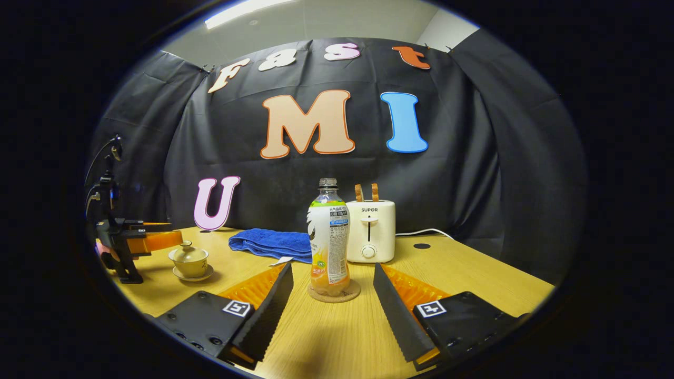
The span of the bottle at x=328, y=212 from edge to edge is 2.2 inches.
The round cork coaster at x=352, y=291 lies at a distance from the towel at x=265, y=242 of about 13.5 inches.
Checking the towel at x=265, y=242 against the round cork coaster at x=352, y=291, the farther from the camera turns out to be the towel.
